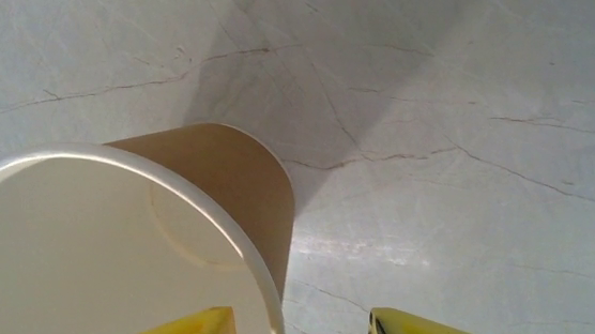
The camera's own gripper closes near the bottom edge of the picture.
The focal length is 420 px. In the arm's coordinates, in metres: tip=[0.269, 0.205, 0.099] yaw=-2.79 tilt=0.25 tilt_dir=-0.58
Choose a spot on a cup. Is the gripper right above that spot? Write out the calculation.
Cup: pixel (91, 244)
Spot straight below the gripper: (331, 201)
Gap right in the picture ≈ -0.079 m
Gap up in the picture ≈ -0.002 m
Picture right, in the arm's axes = (cos(yaw), sin(yaw)) = (cos(-2.79), sin(-2.79)) = (-0.939, -0.344)
Picture up, in the arm's axes = (-sin(yaw), cos(yaw)) = (0.344, -0.939)
Move = gap right × picture right + gap up × picture up = -0.079 × (-0.939, -0.344) + (-0.002) × (0.344, -0.939) = (0.073, 0.029) m
Target = tip + move = (0.269, 0.205) + (0.073, 0.029) = (0.342, 0.234) m
Length of the move = √(0.073² + 0.029²) = 0.079 m
Lined up (within 0.02 m)? 0.079 ≥ 0.02, so no
